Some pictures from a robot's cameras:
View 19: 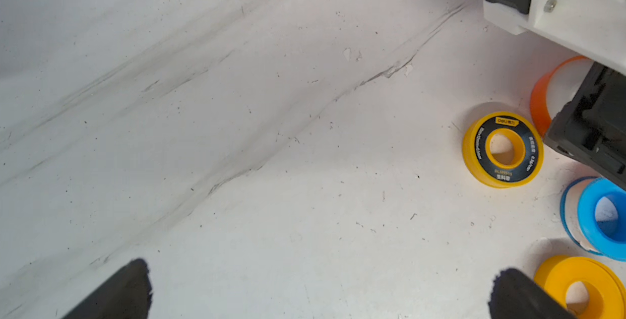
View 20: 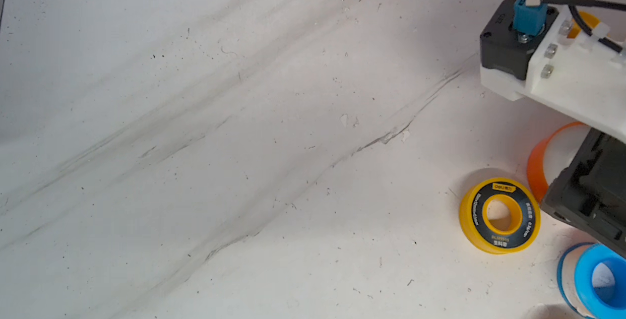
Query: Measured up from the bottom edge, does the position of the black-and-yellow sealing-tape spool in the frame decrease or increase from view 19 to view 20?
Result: decrease
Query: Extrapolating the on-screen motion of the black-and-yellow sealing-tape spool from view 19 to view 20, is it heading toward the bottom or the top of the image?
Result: the bottom
